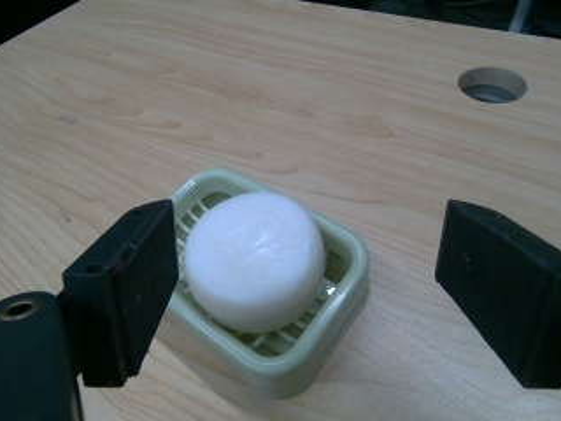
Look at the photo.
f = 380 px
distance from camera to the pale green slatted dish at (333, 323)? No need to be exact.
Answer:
Close to 0.17 m.
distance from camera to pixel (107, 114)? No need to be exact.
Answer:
Close to 0.35 m.
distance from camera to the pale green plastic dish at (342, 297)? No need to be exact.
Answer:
Close to 0.17 m.
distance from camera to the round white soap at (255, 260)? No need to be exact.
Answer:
Close to 0.17 m.
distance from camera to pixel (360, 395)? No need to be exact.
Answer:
Close to 0.17 m.
